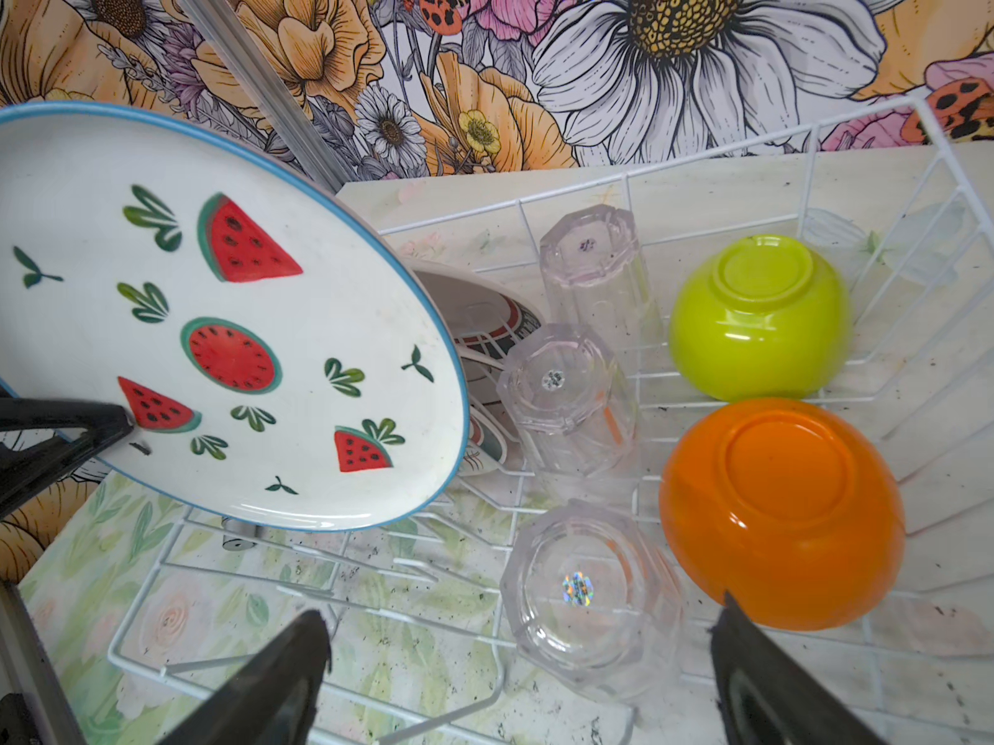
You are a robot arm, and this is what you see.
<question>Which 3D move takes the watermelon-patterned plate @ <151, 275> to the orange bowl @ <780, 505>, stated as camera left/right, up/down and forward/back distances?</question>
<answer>0.264 m to the right / 0.092 m down / 0.027 m forward.</answer>
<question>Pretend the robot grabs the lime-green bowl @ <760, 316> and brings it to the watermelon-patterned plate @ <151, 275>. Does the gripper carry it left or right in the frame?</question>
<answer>Left.</answer>
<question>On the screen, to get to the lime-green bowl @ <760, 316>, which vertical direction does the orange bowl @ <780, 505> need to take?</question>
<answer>Up.</answer>
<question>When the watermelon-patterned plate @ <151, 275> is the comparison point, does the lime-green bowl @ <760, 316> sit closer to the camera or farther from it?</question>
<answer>Farther.</answer>
